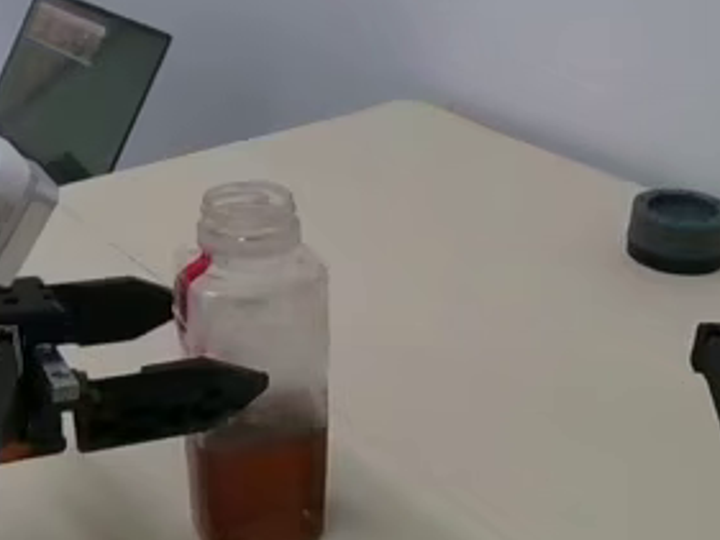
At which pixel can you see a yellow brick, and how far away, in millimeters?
I can't spot any yellow brick.
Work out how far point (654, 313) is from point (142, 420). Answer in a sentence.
As the crow flies, point (654, 313) to point (142, 420) is 365 millimeters.
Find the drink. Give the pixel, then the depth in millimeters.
(260, 497), 399 millimeters
